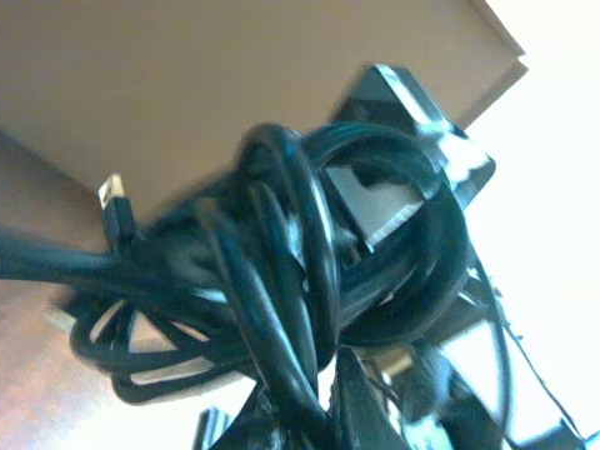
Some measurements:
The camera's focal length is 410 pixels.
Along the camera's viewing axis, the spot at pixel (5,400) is 19in out.
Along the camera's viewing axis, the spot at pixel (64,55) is 31in out.
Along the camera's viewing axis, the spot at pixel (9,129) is 33in out.
